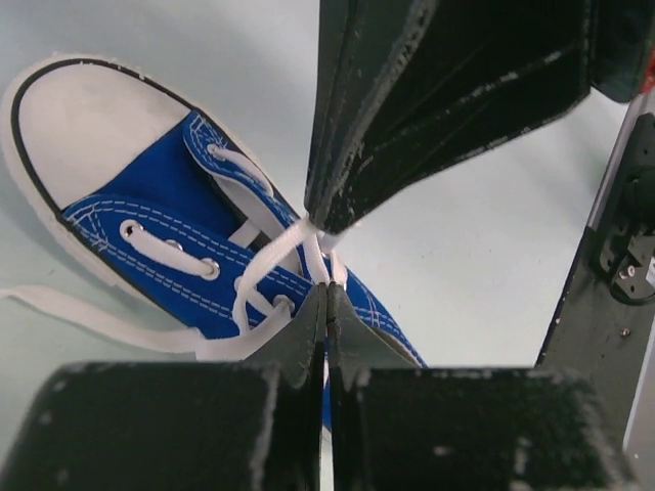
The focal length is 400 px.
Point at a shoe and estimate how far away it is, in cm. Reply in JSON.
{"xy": [137, 179], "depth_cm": 15.8}
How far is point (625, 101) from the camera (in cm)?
9.6
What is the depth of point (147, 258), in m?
0.158
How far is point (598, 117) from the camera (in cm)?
38.7
